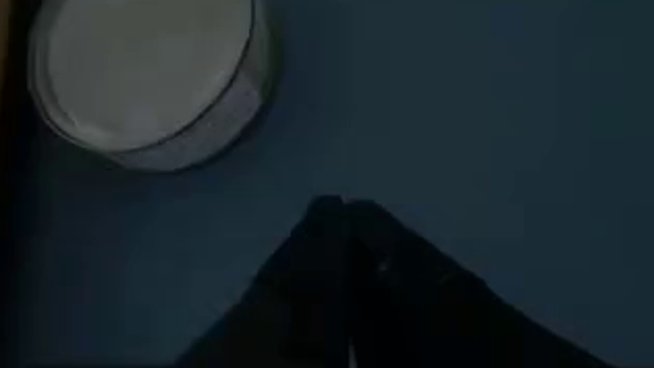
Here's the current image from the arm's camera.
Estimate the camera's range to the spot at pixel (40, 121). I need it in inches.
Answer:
10.2 inches.
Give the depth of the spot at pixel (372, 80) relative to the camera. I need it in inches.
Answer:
8.9 inches.
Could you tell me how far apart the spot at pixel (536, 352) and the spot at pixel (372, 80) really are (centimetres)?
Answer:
17.0 centimetres.
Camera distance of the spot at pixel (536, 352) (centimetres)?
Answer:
6.3 centimetres.
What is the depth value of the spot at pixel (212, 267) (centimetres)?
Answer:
22.4 centimetres.
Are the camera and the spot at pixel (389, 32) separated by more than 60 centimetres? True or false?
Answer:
False.
